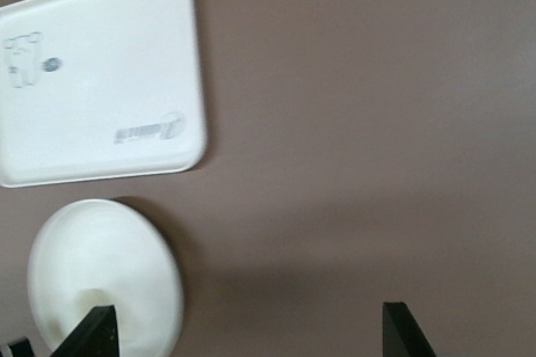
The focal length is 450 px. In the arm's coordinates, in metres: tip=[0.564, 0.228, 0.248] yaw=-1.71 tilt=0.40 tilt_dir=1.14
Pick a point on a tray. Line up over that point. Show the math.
Tray: at (91, 77)
Spot straight below the gripper: (371, 212)
Gap right in the image ≈ -0.307 m
Gap up in the image ≈ 0.141 m
Image right, in the arm's axes = (cos(yaw), sin(yaw)) = (cos(-1.71), sin(-1.71)) = (-0.139, -0.990)
Image up, in the arm's axes = (-sin(yaw), cos(yaw)) = (0.990, -0.139)
Move = gap right * image right + gap up * image up = -0.307 * (-0.139, -0.990) + 0.141 * (0.990, -0.139) = (0.182, 0.284) m
Goal = tip + move = (0.564, 0.228) + (0.182, 0.284) = (0.746, 0.512) m
Distance to move = sqrt(0.182^2 + 0.284^2) = 0.337 m
Already lined up (within 0.02 m)? 0.337 >= 0.02, so no
